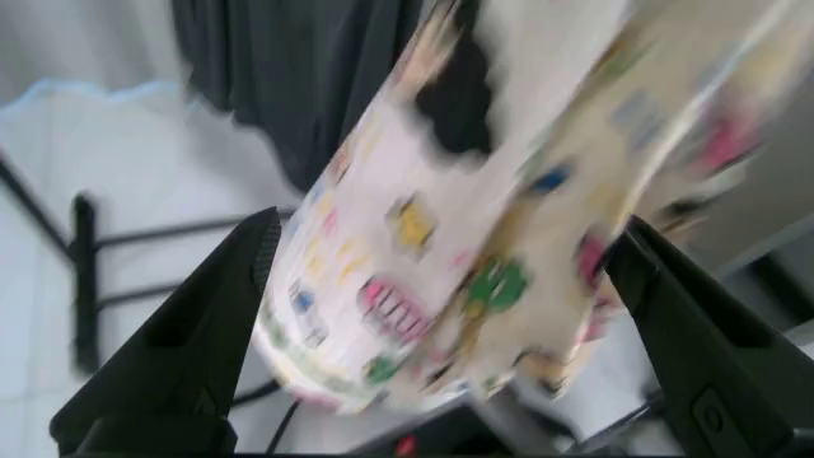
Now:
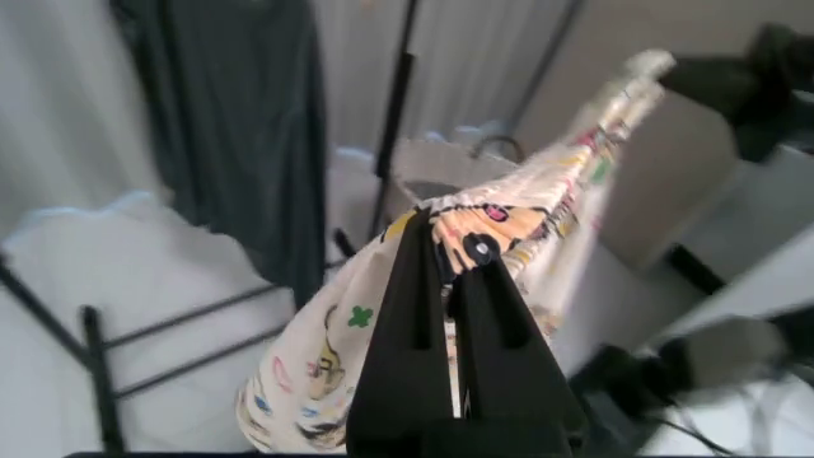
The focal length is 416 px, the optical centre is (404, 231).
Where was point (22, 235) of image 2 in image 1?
[24, 105]
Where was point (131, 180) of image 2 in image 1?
[156, 68]
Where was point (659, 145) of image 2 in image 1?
[782, 129]
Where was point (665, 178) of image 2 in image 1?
[779, 171]
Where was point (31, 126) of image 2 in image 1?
out of view
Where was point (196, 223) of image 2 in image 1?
[221, 107]
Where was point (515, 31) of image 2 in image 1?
out of view
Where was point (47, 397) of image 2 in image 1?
[21, 288]
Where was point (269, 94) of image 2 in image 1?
out of view
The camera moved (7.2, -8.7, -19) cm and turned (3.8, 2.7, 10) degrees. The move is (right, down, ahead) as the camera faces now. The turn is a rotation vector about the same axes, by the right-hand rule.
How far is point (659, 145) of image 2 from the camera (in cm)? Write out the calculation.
In image 1: (782, 129)
Lens distortion: small
Corrected for the turn = (782, 129) rotated by (-3.8, -2.7, -10) degrees = (722, 103)
Disparity in x = 722 − 659 = 63 px
Pixels from centre = 722 − 404 = 318 px
Depth = (focal length × move right − pixels from centre × move ahead) ÷ disparity = (416 × 7.2 − 318 × (-19)) ÷ 63 = (2995.2 − (-6042)) ÷ 63 = 9037.2 ÷ 63 = 143.4 cm
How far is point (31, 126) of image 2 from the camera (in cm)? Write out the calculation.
In image 1: out of view, so can't triangulate
Depth ≈ 103.6 cm
